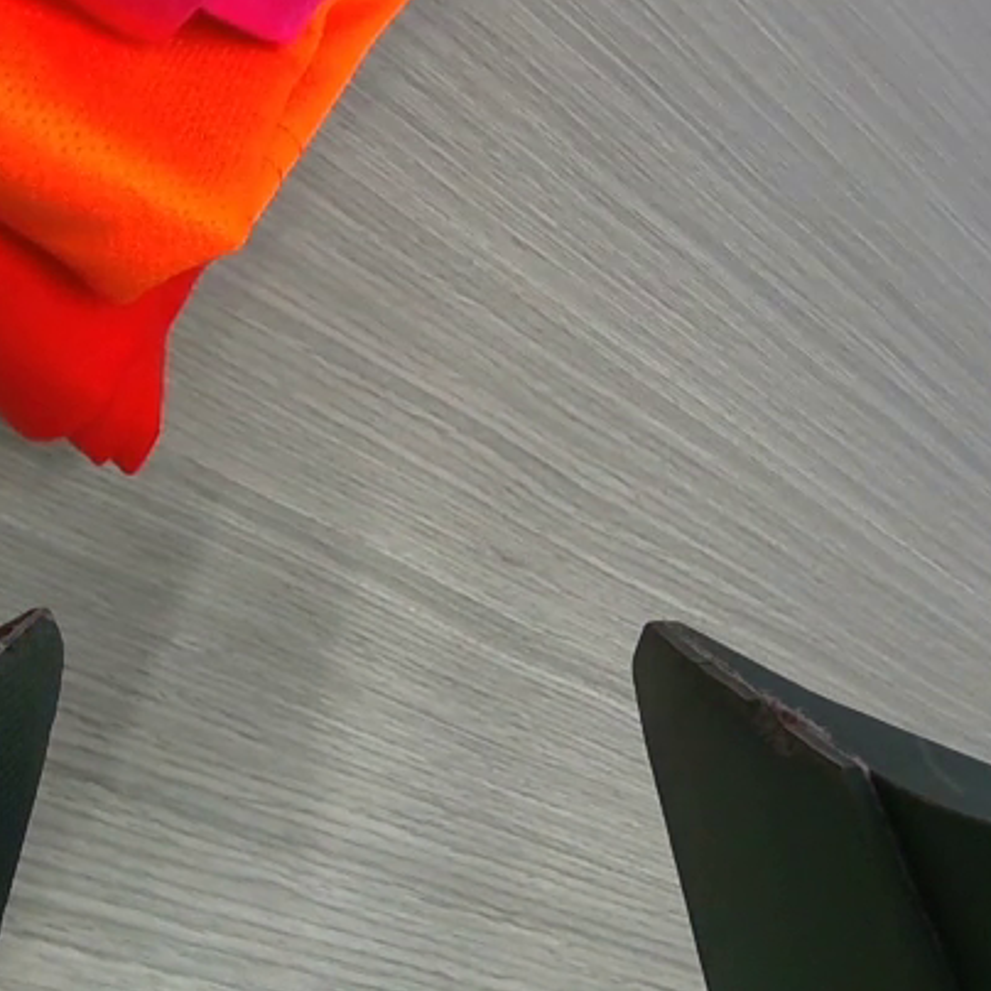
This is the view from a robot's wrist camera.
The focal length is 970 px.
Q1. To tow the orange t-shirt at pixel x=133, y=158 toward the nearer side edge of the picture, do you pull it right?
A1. No.

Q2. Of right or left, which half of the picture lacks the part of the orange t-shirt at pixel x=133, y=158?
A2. Right.

